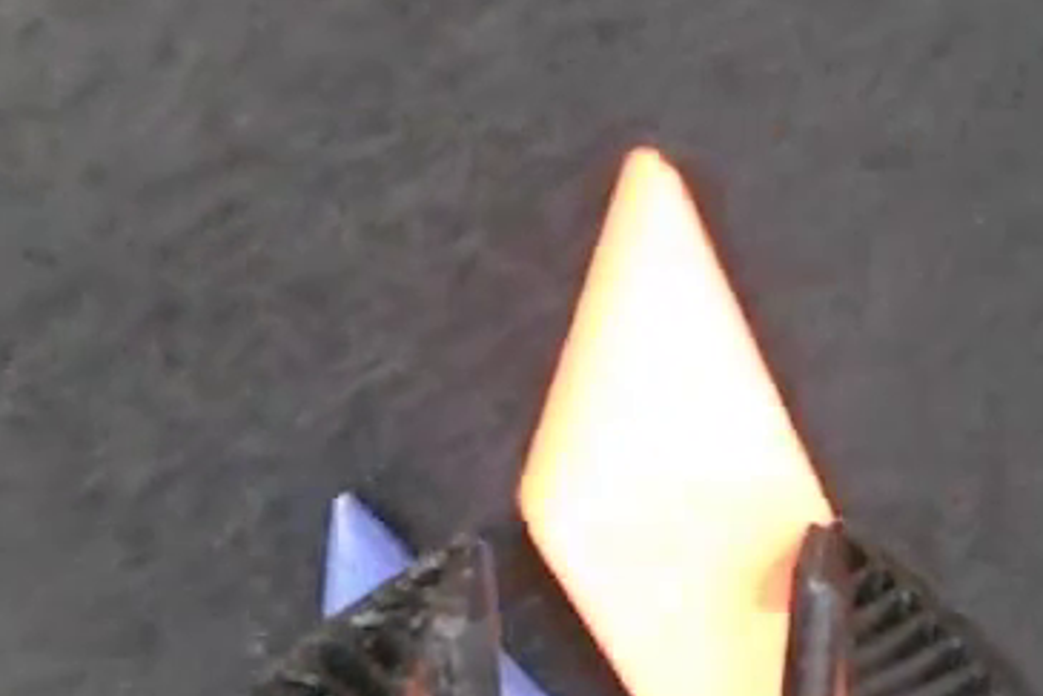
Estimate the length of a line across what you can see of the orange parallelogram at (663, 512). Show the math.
True size ≈ 2.7 cm
Endpoints: (548, 564), (804, 449)
Size in the image = sqrt((804 - 548)^2 + (564 - 449)^2) = 281 px
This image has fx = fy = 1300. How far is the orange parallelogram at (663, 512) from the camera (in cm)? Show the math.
Distance from the camera = focal length * true size / size in the image = 1300 * 2.7 / 281 = 12.5 cm
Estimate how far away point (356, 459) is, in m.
0.120
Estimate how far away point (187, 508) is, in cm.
11.8
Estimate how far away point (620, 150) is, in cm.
11.4
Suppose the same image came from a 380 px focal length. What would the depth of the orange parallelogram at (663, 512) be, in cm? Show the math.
Distance from the camera = focal length * true size / size in the image = 380 * 2.7 / 281 = 3.7 cm
